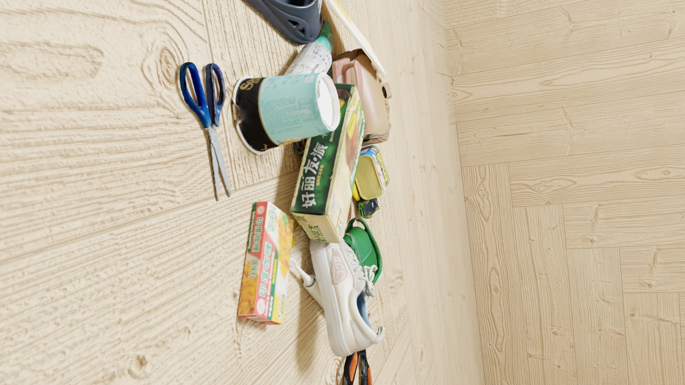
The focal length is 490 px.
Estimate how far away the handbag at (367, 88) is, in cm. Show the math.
Opposite edges: (346, 51), (386, 140)
True size parallel to the image plane: about 20.4 cm
Size in pixels = sqrt((386 - 346)^2 + (140 - 51)^2) = 98 px
Depth = focal length * true size / size in pixels = 490 * 20.4 / 98 = 102.0 cm
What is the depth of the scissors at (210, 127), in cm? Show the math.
Opposite edges: (187, 62), (230, 195)
True size parallel to the image plane: about 16.8 cm
Size in pixels = sqrt((230 - 187)^2 + (195 - 62)^2) = 140 px
Depth = focal length * true size / size in pixels = 490 * 16.8 / 140 = 58.8 cm
